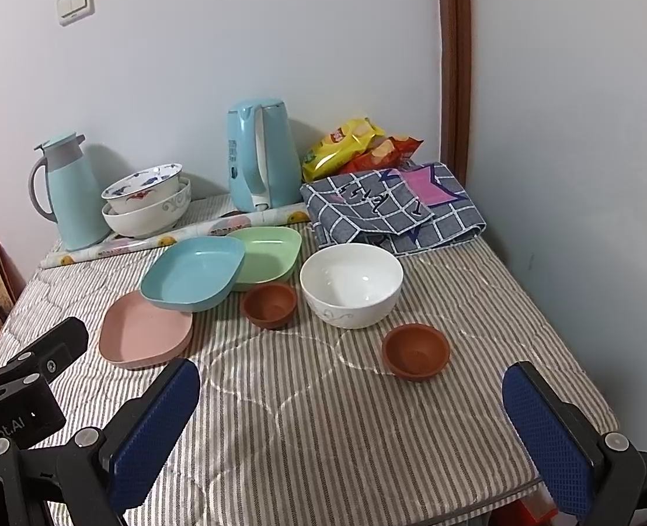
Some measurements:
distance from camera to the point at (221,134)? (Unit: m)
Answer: About 0.722 m.
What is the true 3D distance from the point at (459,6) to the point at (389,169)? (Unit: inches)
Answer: About 16.1 in.
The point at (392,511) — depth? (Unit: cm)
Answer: About 25.4 cm.
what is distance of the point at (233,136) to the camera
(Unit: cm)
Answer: About 61.0 cm.
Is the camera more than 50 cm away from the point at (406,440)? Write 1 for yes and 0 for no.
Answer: 0
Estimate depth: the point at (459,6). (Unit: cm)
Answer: About 57.5 cm.
